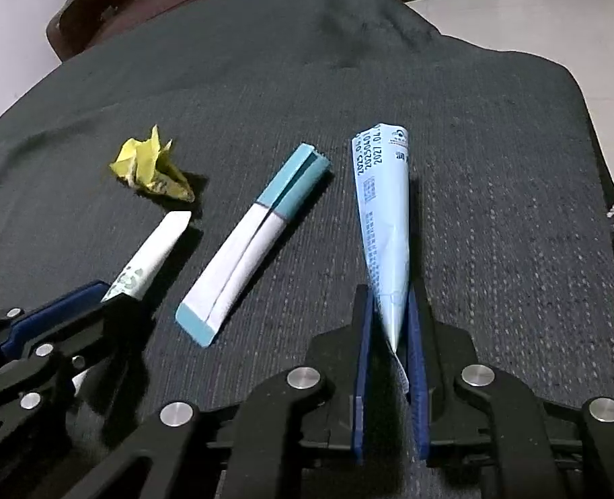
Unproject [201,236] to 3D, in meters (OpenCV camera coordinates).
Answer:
(-0.047, -0.005, 0.181)

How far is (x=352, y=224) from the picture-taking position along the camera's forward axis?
0.153 metres

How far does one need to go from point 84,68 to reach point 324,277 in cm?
50.0

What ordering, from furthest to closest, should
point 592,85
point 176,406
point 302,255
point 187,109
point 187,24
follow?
point 592,85 → point 187,24 → point 187,109 → point 302,255 → point 176,406

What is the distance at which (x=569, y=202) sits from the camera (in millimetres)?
122

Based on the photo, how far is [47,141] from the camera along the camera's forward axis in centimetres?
32.1

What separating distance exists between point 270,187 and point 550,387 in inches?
4.76

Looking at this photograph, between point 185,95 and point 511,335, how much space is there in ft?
0.807

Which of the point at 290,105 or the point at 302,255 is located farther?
the point at 290,105

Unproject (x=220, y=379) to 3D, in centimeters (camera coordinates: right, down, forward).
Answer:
(-3.2, 4.6, 14.0)

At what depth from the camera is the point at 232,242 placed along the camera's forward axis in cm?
16.0

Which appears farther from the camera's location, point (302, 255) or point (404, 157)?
point (302, 255)

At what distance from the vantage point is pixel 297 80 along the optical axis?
0.219 meters

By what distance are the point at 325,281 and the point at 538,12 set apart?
1.495 metres

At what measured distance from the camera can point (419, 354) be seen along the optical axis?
8.7 centimetres

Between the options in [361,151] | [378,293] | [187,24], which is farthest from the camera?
[187,24]

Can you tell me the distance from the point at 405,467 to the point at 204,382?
7.5cm

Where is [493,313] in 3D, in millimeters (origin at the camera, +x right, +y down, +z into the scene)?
(56, 21, 116)

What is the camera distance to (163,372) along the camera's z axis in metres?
0.151

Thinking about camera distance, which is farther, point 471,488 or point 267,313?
point 267,313

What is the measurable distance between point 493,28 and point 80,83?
126.6 centimetres

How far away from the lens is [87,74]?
0.435m

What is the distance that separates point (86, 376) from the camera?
0.164 metres
